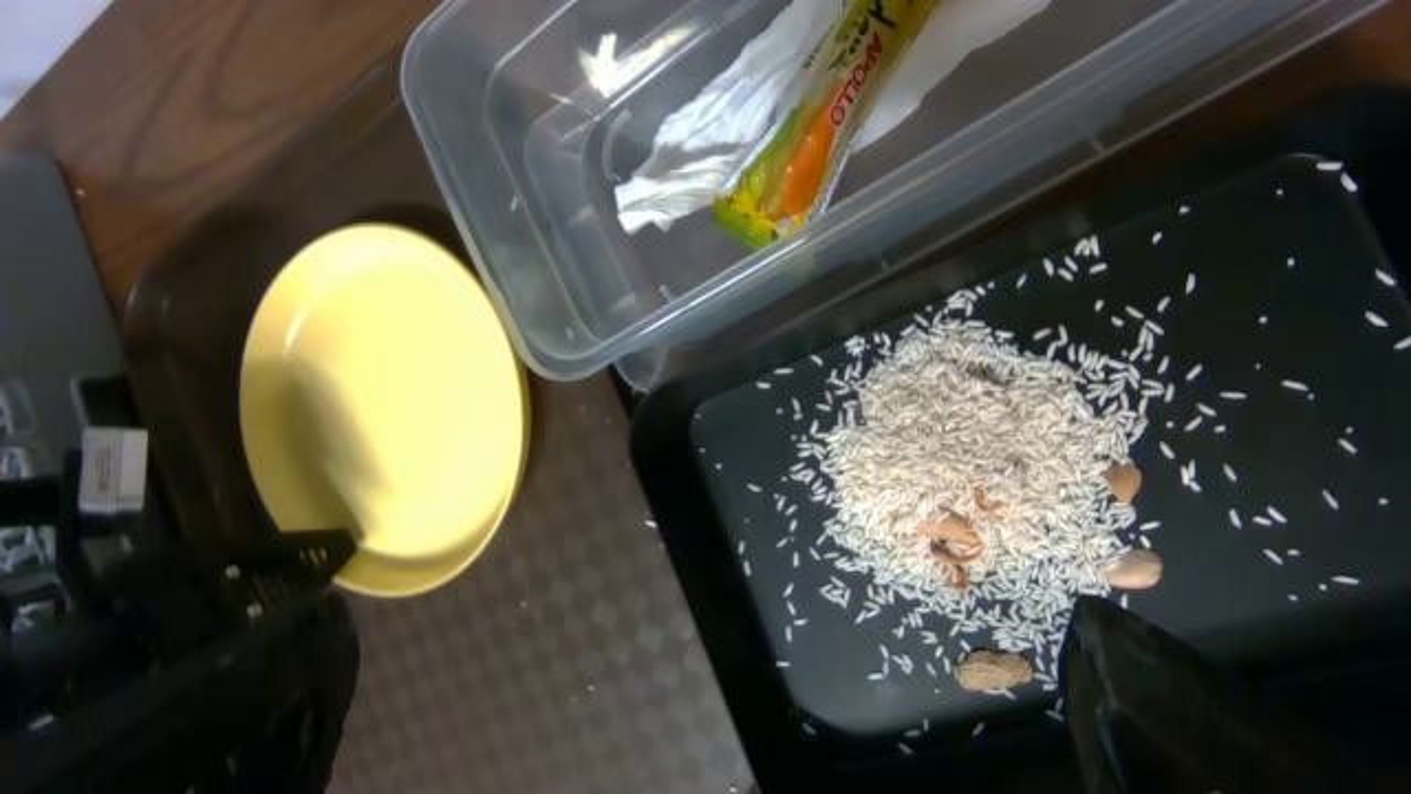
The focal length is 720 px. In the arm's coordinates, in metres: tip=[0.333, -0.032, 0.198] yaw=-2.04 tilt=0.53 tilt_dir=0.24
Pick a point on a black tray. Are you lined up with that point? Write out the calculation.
Black tray: at (1306, 647)
Where the gripper would land: (885, 465)
Error right in the picture ≈ 0.139 m
Error up in the picture ≈ -0.055 m
Picture right, in the arm's axes = (cos(yaw), sin(yaw)) = (cos(-2.04), sin(-2.04)) = (-0.452, -0.892)
Picture up, in the arm's axes = (-sin(yaw), cos(yaw)) = (0.892, -0.452)
Move = error right · picture right + error up · picture up = 0.139 · (-0.452, -0.892) + (-0.055) · (0.892, -0.452) = (-0.112, -0.099) m
Target = tip + move = (0.333, -0.032) + (-0.112, -0.099) = (0.221, -0.131) m
Length of the move = √((-0.112)² + (-0.099)²) = 0.149 m
Lined up (within 0.02 m)? 0.149 ≥ 0.02, so no
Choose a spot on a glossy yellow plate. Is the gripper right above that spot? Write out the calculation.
Glossy yellow plate: at (384, 411)
Where the gripper would land: (885, 465)
Error right in the picture ≈ -0.255 m
Error up in the picture ≈ 0.015 m
Picture right, in the arm's axes = (cos(yaw), sin(yaw)) = (cos(-2.04), sin(-2.04)) = (-0.452, -0.892)
Picture up, in the arm's axes = (-sin(yaw), cos(yaw)) = (0.892, -0.452)
Move = error right · picture right + error up · picture up = -0.255 · (-0.452, -0.892) + 0.015 · (0.892, -0.452) = (0.129, 0.221) m
Target = tip + move = (0.333, -0.032) + (0.129, 0.221) = (0.462, 0.189) m
Length of the move = √(0.129² + 0.221²) = 0.256 m
Lined up (within 0.02 m)? 0.256 ≥ 0.02, so no
